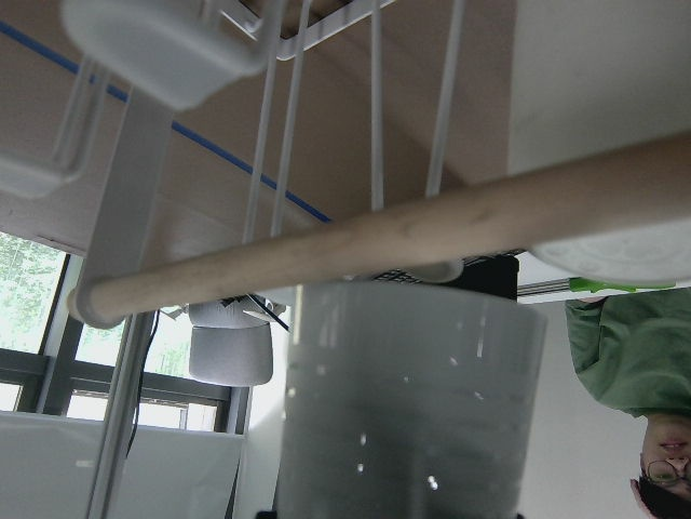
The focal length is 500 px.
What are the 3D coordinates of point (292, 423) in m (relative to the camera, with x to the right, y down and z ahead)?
(-0.013, 0.040, 0.121)

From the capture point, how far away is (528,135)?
0.126m

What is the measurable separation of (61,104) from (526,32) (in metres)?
0.342

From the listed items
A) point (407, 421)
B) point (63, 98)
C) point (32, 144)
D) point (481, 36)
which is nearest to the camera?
point (407, 421)

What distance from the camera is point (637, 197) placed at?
7.6 centimetres

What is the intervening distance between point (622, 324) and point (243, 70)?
4.342 feet

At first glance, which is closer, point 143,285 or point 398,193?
point 143,285

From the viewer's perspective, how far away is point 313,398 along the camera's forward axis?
11.4 cm

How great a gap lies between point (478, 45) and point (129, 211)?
20.4 cm

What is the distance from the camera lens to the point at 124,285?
15.9 cm

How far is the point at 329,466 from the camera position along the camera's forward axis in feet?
0.360

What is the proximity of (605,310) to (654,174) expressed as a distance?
130.9 cm

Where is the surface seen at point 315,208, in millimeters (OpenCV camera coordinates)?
(-30, -48, 483)

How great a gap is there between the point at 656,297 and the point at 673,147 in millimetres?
1269

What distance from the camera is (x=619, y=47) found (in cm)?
10.9

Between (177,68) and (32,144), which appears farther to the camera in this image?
(32,144)

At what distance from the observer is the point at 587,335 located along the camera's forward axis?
4.114ft

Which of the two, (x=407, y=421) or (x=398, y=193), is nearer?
(x=407, y=421)

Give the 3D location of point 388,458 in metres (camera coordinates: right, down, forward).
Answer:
(0.009, 0.042, 0.105)

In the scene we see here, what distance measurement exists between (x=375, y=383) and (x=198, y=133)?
0.324m

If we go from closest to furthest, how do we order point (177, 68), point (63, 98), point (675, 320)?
point (177, 68), point (63, 98), point (675, 320)

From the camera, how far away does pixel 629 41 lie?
10.7 centimetres

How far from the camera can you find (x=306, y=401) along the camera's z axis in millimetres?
116
